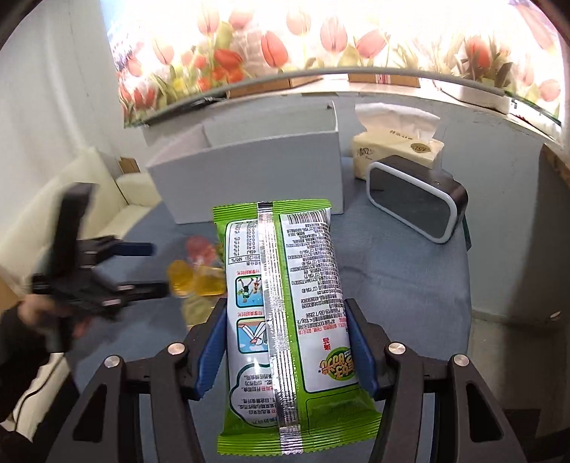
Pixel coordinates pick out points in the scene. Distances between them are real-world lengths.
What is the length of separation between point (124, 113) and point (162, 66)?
1.123 feet

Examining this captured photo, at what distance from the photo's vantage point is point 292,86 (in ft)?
1.816

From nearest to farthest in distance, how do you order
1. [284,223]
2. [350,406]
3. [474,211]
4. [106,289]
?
[350,406] → [284,223] → [106,289] → [474,211]

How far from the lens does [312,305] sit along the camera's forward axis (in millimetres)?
106

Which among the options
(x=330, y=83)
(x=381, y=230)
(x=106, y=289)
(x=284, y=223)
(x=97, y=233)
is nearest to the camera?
(x=284, y=223)

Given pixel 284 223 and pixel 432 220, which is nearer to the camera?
pixel 284 223

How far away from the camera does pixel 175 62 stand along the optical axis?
19.71 inches

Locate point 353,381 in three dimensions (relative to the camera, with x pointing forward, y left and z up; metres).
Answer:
(0.085, -0.031, -0.067)

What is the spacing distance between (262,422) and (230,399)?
0.059 ft

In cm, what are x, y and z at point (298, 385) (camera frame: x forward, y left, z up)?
(8.5, -0.6, -6.7)

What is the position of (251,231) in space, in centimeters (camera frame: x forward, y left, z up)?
(13.5, 2.0, 0.0)

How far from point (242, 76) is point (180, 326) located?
570 millimetres

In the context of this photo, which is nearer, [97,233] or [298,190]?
[298,190]

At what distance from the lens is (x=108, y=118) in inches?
36.12

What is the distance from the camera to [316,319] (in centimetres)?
10.2

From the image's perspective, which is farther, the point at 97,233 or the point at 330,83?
the point at 97,233

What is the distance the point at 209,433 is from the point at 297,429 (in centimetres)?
12.5

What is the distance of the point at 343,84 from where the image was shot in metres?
0.518

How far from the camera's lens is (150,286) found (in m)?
0.192

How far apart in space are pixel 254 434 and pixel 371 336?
0.227ft

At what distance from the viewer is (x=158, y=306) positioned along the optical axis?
247 millimetres

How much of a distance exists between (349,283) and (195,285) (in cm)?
16.4

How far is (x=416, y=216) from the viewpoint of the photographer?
0.251 metres
